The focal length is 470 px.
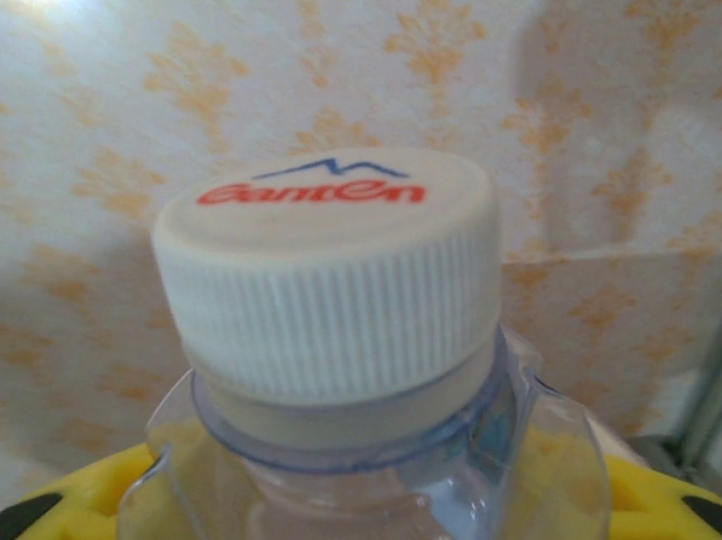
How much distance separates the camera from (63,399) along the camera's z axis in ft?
1.406

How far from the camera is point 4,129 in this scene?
28.7cm

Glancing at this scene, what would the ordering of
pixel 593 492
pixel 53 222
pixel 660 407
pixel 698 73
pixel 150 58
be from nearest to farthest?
pixel 593 492, pixel 150 58, pixel 698 73, pixel 53 222, pixel 660 407

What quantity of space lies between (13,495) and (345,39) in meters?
0.571

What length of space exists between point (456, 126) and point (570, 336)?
24.2 cm

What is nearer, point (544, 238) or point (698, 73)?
point (698, 73)

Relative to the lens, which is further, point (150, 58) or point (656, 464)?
point (656, 464)

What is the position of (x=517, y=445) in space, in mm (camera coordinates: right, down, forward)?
(26, 29, 78)

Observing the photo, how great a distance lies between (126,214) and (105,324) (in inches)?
4.28

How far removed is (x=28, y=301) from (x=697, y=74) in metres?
0.499

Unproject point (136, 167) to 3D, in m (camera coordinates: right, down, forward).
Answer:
(-0.146, -0.067, 0.307)

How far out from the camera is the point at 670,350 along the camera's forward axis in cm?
46.1

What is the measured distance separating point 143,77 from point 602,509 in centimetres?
30.3

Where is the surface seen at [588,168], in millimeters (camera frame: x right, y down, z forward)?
(162, -73, 332)

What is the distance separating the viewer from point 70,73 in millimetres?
271

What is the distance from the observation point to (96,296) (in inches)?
14.40

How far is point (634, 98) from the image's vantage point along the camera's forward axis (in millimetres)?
304

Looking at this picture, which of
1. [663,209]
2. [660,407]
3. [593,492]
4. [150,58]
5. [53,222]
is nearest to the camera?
[593,492]

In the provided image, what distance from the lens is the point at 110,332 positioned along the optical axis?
38.8 centimetres

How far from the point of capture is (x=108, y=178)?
1.018ft

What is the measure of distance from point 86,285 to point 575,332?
1.364 feet

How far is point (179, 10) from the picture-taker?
0.256m

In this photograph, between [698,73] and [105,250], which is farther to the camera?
[105,250]
